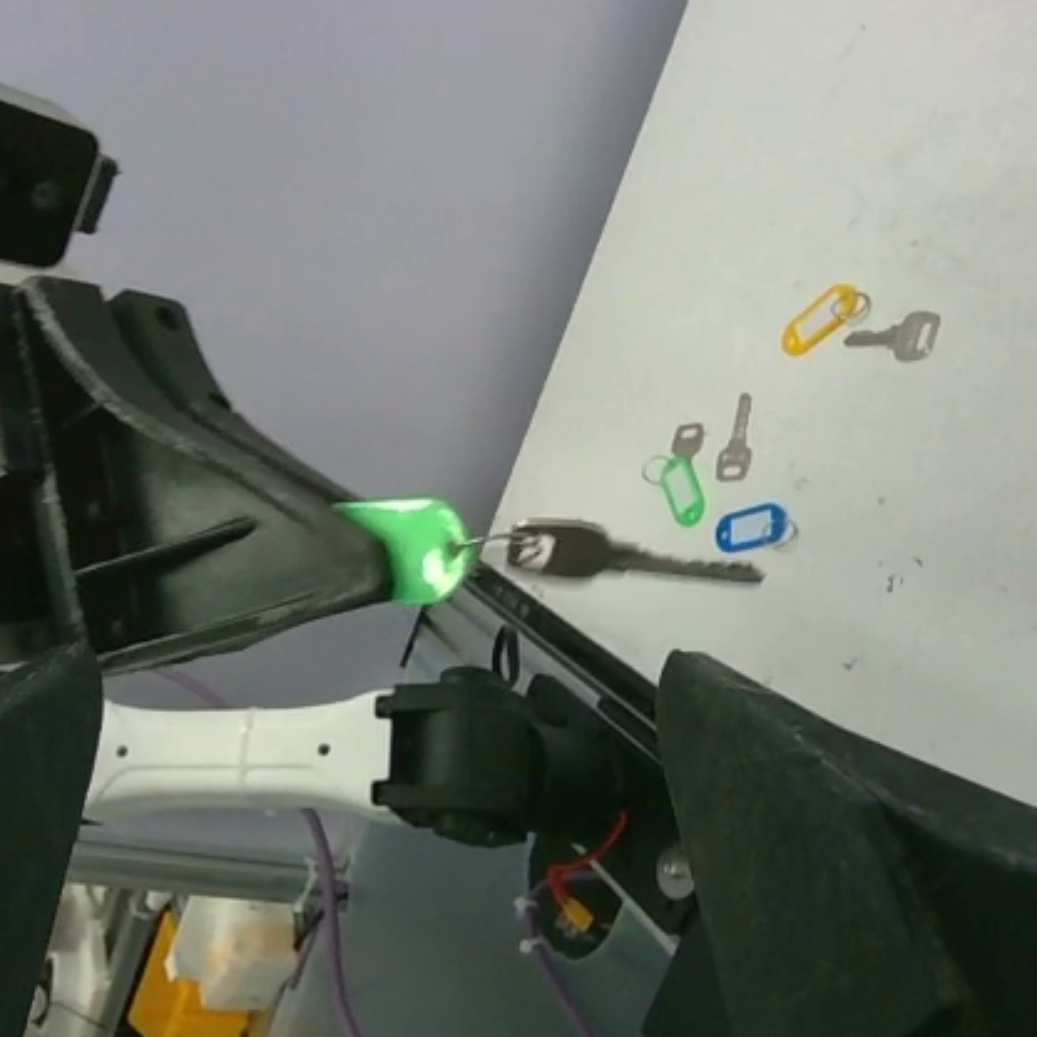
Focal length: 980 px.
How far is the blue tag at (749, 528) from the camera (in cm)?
57.2
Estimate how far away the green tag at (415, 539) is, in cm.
20.7
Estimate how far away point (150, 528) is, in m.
0.235
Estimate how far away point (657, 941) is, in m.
0.523
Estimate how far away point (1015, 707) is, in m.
0.388
